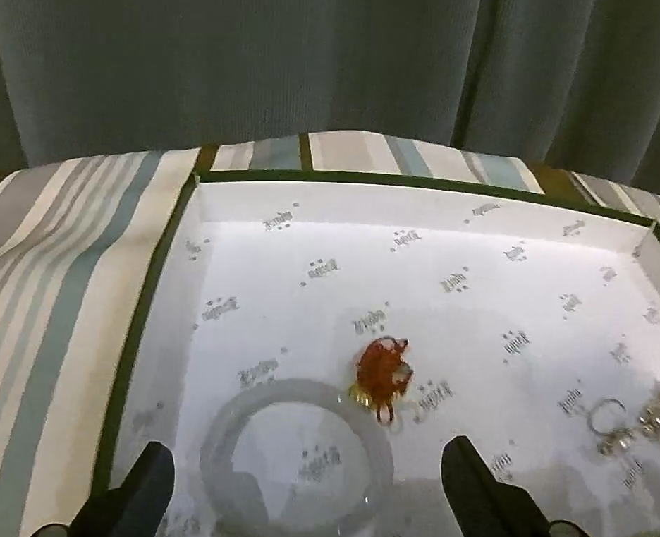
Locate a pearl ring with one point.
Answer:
[610, 428]

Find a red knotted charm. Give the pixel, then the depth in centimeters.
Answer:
(381, 369), 17.4 centimeters

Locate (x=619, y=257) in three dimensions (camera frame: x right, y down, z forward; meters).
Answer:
(0.220, -0.017, 0.275)

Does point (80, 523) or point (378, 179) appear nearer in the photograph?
point (80, 523)

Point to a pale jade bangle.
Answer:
[232, 470]

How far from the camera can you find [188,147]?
594 mm

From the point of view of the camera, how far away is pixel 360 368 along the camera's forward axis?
0.175 metres

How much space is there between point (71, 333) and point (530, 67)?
64.8cm

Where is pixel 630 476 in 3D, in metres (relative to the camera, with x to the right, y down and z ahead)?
(0.145, 0.091, 0.150)

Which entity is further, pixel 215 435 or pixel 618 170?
pixel 618 170

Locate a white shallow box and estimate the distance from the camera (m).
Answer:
(444, 231), 0.266 m

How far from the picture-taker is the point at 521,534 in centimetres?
6.6

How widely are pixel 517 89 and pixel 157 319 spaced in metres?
0.609

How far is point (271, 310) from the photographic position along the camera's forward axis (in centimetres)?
20.8

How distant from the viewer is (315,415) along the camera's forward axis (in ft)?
0.546

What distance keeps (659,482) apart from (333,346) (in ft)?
0.595

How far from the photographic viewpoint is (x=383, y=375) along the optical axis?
0.172 meters

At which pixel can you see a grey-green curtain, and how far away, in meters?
[303, 5], 0.471 meters

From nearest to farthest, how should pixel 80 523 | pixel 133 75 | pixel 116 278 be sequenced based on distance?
pixel 80 523
pixel 116 278
pixel 133 75

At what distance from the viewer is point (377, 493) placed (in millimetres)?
143

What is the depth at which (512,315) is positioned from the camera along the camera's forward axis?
219mm

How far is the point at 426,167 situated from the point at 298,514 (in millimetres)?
280
